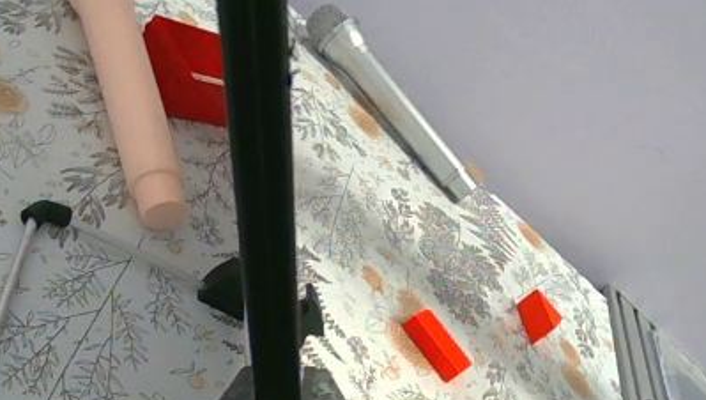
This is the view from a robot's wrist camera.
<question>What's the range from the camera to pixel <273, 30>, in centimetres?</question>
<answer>Around 7.3 cm.</answer>
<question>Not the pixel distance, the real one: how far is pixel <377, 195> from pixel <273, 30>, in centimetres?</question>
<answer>Around 57.5 cm.</answer>
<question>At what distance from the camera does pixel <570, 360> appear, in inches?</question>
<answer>Around 27.0 in.</answer>
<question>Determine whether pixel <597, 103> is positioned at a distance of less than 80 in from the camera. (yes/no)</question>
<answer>Yes.</answer>
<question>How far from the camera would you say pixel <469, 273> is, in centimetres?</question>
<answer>Around 66.3 cm.</answer>
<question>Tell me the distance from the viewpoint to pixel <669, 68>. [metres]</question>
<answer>Around 0.813 m.</answer>
